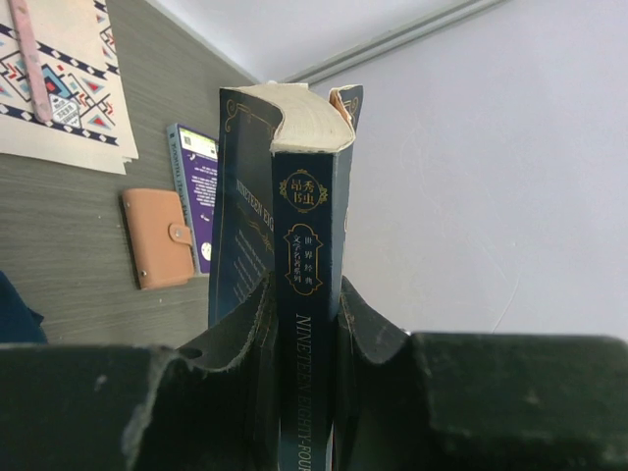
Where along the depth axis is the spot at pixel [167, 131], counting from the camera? 493 millimeters
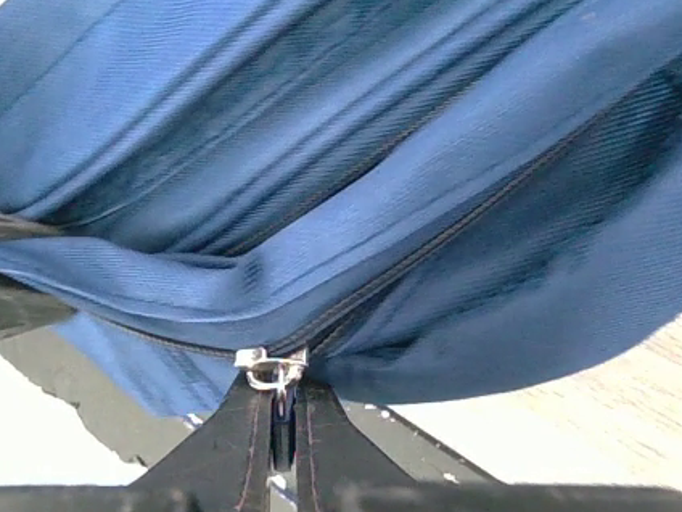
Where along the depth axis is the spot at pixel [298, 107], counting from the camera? 141 millimeters
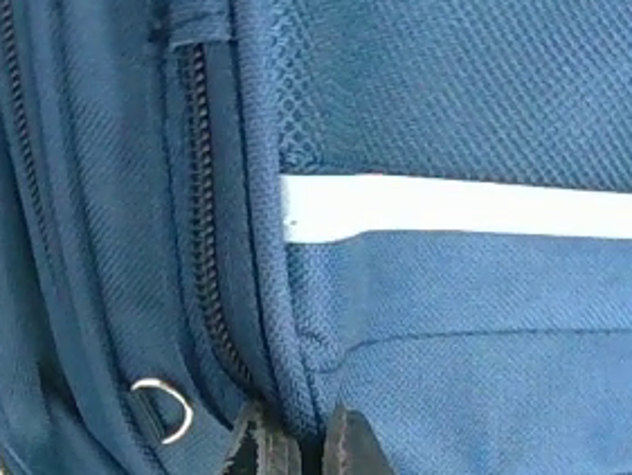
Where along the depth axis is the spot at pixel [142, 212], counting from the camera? 144 millimeters
